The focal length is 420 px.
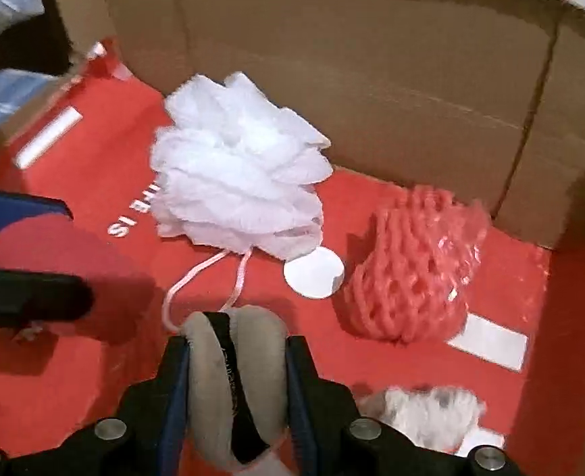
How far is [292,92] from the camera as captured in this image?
0.783ft

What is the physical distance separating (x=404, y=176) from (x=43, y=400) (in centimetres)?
23.5

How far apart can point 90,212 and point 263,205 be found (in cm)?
12.8

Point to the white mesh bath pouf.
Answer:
(238, 170)

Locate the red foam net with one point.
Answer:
(413, 265)

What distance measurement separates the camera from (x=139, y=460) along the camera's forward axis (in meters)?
0.068

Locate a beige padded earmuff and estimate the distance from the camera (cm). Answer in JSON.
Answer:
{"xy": [231, 393], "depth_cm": 10.5}

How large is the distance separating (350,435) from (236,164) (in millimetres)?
141

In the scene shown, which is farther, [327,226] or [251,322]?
[327,226]

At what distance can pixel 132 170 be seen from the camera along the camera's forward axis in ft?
0.888

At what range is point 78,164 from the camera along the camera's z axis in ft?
0.812

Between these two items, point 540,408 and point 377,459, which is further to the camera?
point 540,408

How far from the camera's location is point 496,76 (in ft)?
0.556

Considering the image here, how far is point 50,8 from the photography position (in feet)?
3.581

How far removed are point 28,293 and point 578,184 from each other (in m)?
0.247

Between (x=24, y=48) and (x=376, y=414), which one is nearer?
(x=376, y=414)

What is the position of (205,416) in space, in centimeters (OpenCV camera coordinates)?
(-2.2, 4.8, 10.2)

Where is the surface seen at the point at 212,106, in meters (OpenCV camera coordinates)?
(-0.037, -0.062, 0.187)

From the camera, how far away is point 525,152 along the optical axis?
0.187 meters

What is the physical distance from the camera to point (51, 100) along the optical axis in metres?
0.234
